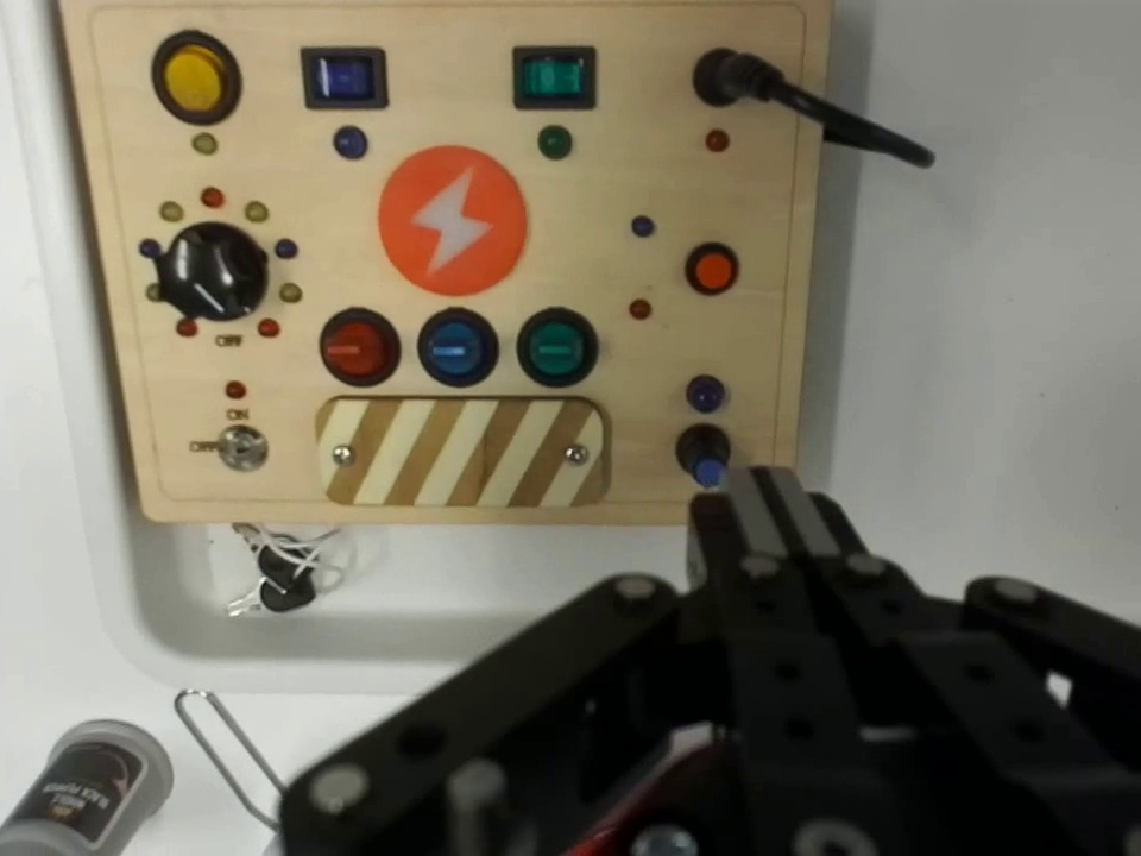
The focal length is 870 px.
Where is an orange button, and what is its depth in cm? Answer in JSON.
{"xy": [712, 270], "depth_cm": 24.2}
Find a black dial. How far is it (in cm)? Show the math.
Position in the image: (213, 272)
Edges: (196, 225), (217, 322)
Size in pixels = sqrt((217 - 196)^2 + (322 - 225)^2) = 99 px
Real size ≈ 2.7 cm
Distance = focal length * real size / size in pixels = 870 * 2.7 / 99 = 23.7 cm
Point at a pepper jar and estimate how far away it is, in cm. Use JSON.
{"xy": [82, 791], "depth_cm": 30.0}
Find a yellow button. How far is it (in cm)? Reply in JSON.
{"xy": [194, 79], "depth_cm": 23.3}
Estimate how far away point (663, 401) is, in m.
0.26
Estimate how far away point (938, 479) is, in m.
0.28
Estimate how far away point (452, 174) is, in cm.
23.8
